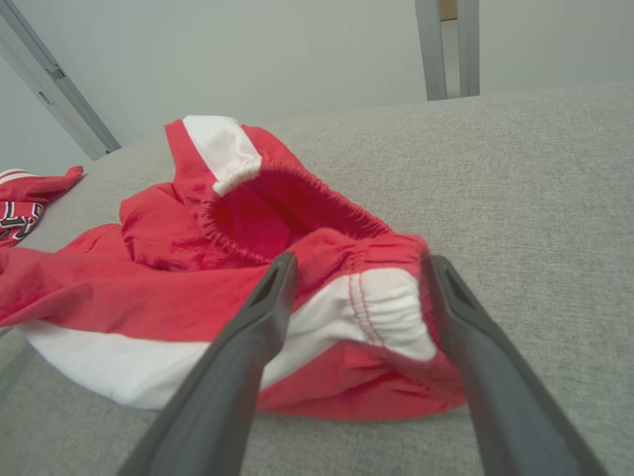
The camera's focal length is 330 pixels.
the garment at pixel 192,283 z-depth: 14.7 cm
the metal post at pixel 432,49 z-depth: 54.7 cm
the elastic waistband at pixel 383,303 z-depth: 8.8 cm
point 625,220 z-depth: 14.0 cm
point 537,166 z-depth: 18.7 cm
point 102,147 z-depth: 101.5 cm
